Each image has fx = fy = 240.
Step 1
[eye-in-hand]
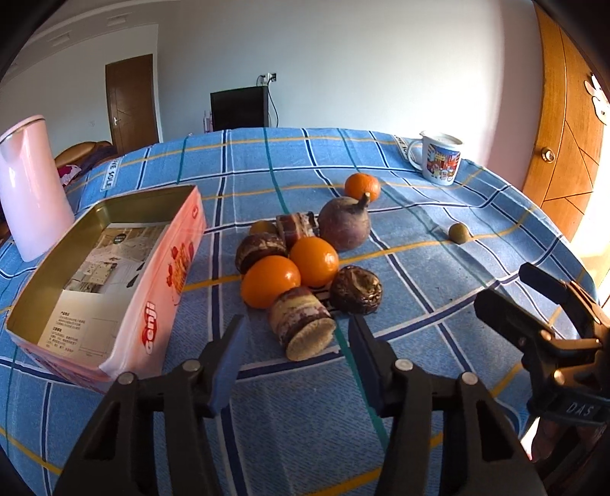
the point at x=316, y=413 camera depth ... 10 cm
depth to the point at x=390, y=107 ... 97 cm
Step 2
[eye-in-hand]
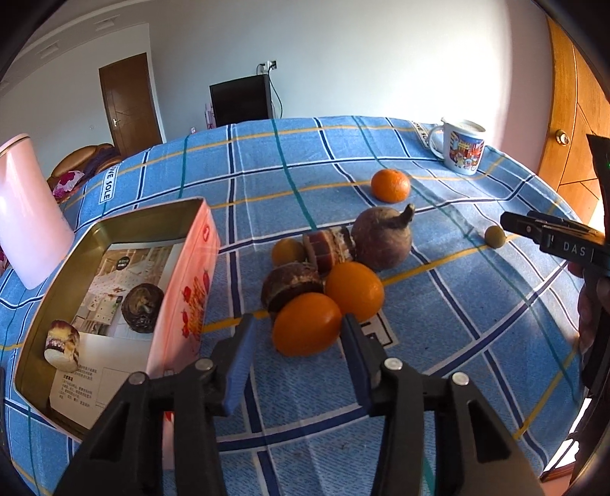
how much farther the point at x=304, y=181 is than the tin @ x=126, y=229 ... 9 cm
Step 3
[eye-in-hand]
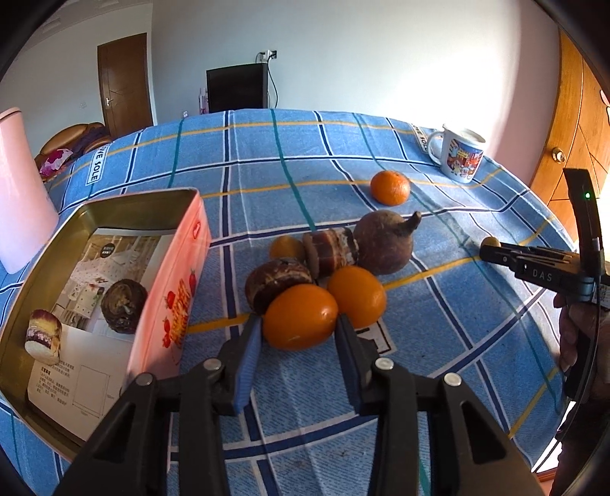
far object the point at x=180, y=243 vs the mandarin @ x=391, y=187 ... The mandarin @ x=391, y=187
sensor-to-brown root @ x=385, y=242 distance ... 15 cm
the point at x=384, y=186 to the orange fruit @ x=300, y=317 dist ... 19 cm
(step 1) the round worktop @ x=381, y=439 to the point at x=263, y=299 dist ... 11 cm
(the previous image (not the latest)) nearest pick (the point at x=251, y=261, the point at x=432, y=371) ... The point at x=432, y=371
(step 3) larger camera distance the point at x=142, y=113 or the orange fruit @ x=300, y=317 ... The point at x=142, y=113
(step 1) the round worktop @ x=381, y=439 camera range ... 9 cm
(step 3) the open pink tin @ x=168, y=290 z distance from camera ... 11 cm
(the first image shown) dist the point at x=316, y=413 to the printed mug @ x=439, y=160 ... 46 cm
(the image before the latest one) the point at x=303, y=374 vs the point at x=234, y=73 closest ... The point at x=303, y=374
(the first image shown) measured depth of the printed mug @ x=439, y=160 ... 36 cm
